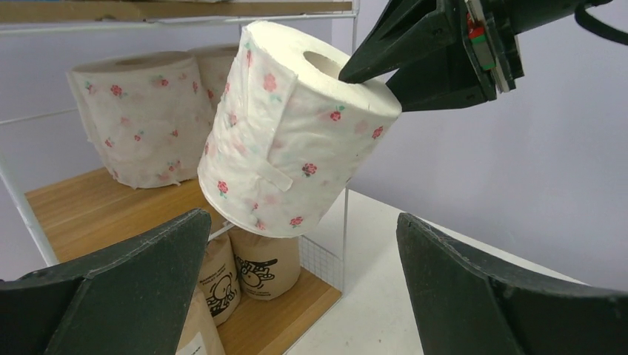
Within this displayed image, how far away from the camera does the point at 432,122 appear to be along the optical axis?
647mm

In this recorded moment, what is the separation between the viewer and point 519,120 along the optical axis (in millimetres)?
549

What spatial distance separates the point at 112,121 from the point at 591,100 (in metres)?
0.634

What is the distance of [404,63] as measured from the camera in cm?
19.2

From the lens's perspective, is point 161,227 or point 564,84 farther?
point 564,84

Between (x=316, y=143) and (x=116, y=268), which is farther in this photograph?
(x=316, y=143)

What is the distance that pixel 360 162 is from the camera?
0.216 meters

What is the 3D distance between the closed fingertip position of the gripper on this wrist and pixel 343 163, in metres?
0.065

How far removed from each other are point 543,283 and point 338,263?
498 mm

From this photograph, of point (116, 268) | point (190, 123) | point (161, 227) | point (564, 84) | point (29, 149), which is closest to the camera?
point (116, 268)

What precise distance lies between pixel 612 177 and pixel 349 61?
53.2cm

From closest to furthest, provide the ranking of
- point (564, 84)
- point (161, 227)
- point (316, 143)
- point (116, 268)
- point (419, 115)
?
point (116, 268)
point (161, 227)
point (316, 143)
point (564, 84)
point (419, 115)

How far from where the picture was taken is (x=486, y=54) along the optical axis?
18.0cm

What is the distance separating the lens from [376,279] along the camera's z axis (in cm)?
54.5

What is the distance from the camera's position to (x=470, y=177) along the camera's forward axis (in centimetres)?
64.1

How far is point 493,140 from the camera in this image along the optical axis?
58.7 cm

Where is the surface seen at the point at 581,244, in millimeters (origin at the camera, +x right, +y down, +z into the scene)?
(476, 111, 558)

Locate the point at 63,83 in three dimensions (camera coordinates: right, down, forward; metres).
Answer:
(-0.301, -0.119, 0.383)

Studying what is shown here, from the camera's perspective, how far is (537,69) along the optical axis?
504mm

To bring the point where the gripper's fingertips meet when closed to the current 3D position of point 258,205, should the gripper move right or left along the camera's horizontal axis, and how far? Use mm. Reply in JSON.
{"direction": "left", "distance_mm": 30}

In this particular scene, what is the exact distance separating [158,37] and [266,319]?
43.1 cm

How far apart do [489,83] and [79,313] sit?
0.225 metres

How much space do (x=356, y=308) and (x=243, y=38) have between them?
16.91 inches

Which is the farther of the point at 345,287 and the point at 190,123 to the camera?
the point at 345,287

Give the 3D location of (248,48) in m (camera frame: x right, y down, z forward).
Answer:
(-0.035, -0.074, 0.177)

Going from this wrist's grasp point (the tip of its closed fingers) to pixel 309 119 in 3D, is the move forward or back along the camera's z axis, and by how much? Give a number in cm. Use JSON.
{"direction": "forward", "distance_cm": 2.5}

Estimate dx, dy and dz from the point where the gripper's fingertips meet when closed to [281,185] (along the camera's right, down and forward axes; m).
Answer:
(-0.014, -0.015, 0.053)
